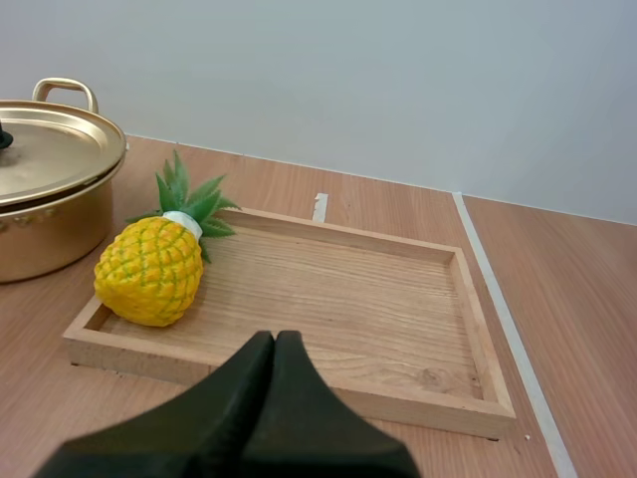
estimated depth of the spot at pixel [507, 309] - 32.6 cm.
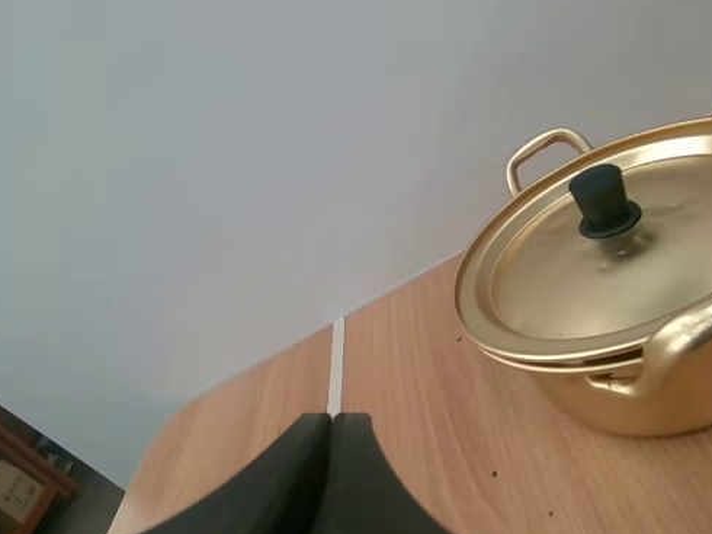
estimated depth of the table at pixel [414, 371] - 38.7 cm.
